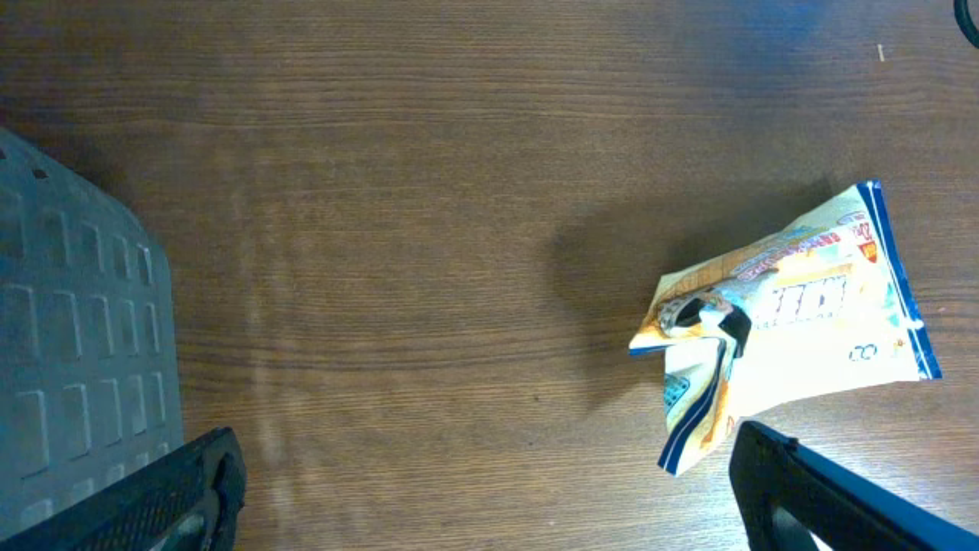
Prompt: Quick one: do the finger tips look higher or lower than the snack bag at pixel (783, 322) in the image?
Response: Lower

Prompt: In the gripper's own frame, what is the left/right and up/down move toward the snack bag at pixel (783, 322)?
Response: Right 175 mm / down 82 mm

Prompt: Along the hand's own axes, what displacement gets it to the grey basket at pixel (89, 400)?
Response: Left 173 mm / down 69 mm / forward 96 mm

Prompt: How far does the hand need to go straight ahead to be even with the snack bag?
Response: 183 mm

